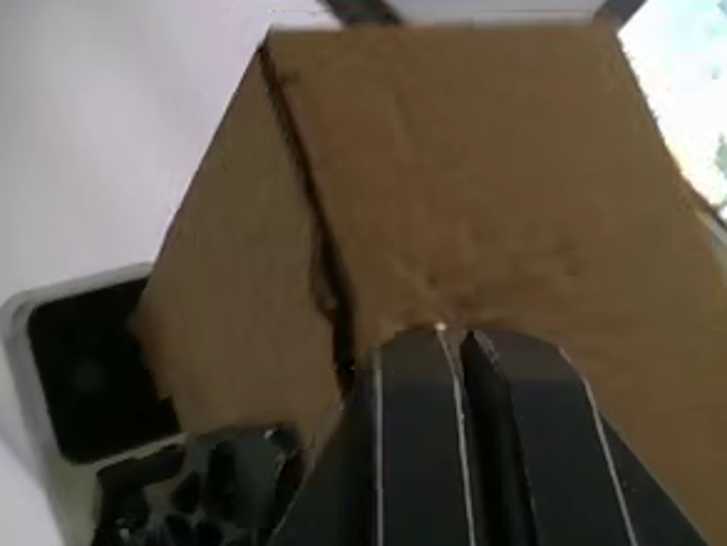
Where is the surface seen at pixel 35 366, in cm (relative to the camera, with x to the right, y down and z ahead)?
(-7.4, 2.1, 21.8)

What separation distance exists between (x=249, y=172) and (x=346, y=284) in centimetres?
2.6

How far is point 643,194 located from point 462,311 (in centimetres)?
3.8

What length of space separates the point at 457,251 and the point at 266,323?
0.031 m

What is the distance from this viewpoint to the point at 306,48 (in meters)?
0.123

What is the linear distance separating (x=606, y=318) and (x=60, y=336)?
0.451 feet

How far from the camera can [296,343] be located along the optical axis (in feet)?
0.417

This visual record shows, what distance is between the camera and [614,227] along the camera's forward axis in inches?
5.28

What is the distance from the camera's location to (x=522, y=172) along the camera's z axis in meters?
0.131

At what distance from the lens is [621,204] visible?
0.446 ft

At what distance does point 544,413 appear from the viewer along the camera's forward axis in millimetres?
76

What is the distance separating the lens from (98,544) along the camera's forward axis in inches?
7.90

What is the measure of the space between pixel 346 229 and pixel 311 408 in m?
0.026

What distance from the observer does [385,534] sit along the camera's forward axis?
65mm

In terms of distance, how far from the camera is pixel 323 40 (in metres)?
0.125

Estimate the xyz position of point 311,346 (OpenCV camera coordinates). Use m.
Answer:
(-0.007, 0.009, 0.122)

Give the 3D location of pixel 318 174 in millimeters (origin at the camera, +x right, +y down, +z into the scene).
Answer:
(-5, -12, 118)

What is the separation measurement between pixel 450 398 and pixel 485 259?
0.047 meters
